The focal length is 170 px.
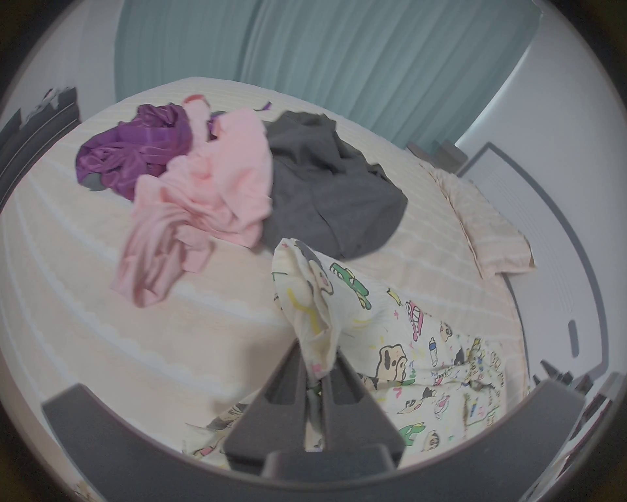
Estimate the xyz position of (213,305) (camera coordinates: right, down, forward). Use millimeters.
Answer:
(-100, 55, 151)

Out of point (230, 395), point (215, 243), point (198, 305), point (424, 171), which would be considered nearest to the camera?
point (230, 395)

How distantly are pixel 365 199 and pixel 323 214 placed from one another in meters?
0.061

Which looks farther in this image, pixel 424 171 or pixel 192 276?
pixel 424 171

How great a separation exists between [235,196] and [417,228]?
0.410 m

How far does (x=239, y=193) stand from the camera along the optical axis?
5.98 inches

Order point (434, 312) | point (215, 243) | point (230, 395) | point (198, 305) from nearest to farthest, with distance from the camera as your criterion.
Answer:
point (230, 395), point (198, 305), point (215, 243), point (434, 312)

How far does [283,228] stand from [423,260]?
0.305 meters

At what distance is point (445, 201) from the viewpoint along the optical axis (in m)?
0.644

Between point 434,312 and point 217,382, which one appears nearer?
point 217,382

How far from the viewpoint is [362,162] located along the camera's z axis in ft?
1.013

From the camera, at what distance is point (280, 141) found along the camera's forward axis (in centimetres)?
20.0

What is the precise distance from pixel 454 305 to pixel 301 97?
144.9 cm

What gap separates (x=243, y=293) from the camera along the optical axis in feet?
0.554

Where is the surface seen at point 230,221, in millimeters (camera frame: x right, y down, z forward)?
(-94, -34, 182)

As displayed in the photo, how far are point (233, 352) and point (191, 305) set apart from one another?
63mm

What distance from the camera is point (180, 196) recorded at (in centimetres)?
15.0

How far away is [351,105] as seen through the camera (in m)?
0.978

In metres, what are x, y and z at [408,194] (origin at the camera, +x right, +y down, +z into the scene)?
(0.303, -0.177, 0.480)

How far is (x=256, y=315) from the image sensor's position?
162 mm

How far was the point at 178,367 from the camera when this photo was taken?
111mm

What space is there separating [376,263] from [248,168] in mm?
226

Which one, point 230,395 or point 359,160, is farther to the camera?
point 359,160
